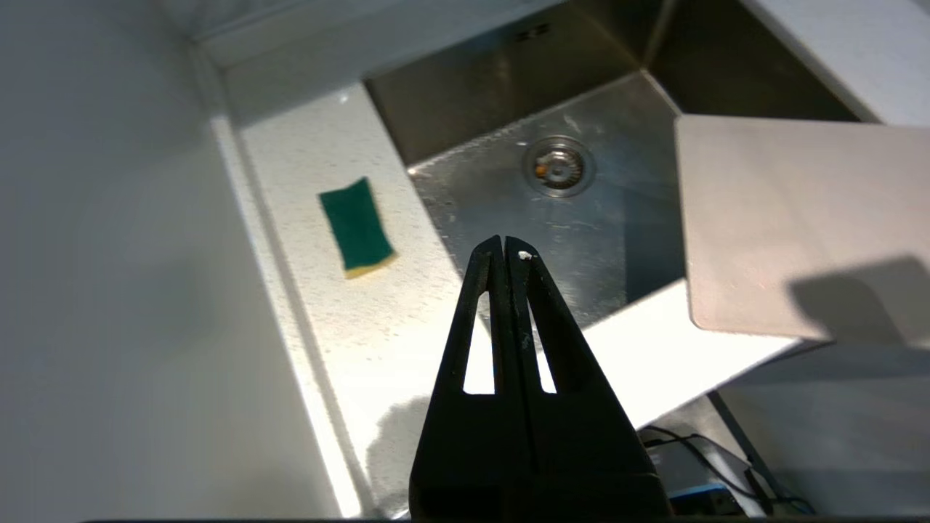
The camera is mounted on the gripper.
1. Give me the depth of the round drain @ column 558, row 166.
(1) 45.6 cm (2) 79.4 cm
2
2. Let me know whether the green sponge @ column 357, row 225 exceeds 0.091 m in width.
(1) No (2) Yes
1
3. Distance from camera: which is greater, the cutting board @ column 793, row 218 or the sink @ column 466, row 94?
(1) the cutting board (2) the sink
2
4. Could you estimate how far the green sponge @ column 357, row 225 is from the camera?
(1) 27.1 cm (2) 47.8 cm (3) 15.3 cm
2
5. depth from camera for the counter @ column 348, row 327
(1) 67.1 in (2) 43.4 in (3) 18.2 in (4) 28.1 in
3
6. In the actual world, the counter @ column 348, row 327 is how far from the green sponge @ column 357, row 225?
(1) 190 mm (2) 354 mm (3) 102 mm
3
